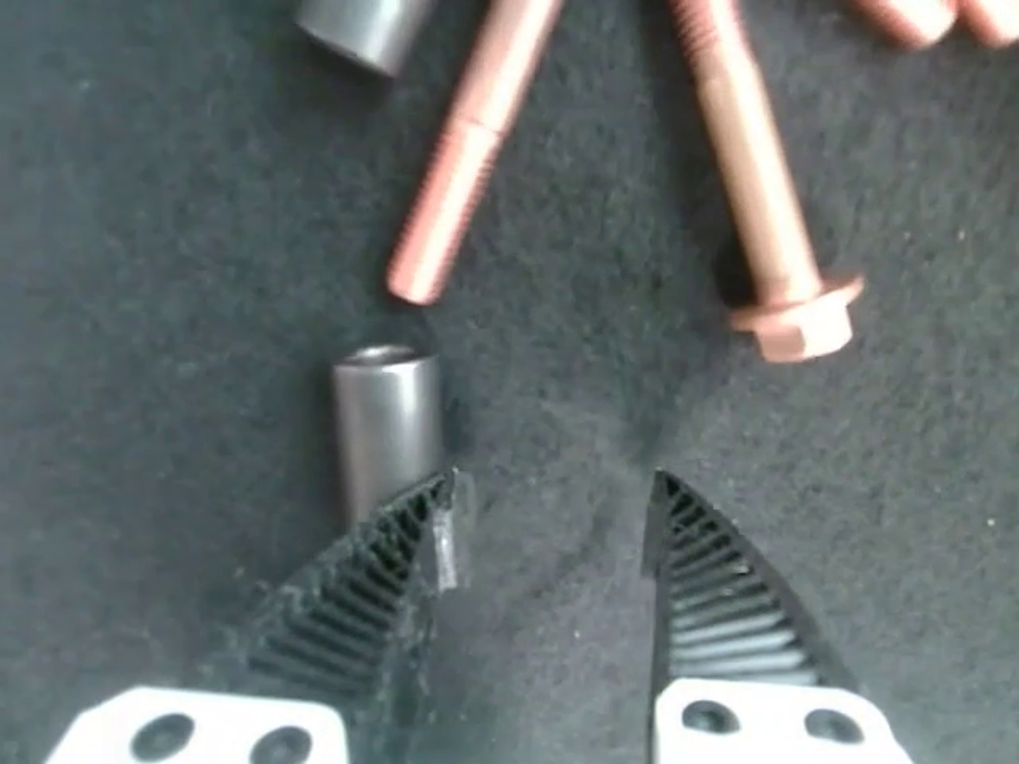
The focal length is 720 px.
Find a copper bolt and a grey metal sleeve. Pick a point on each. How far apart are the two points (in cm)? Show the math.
Copper bolt: pixel (489, 70), depth ≈ 10.6 cm
Grey metal sleeve: pixel (387, 397), depth ≈ 11.8 cm
Difference across the image ≈ 5.1 cm
Depth difference = 11.8 - 10.6 = 1.2 cm
Total distance = sqrt(difference across the image^2 + depth difference^2) = sqrt(5.1^2 + 1.2^2) = 5.2 cm
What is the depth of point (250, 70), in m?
0.114
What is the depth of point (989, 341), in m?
0.130
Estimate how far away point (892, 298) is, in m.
0.128
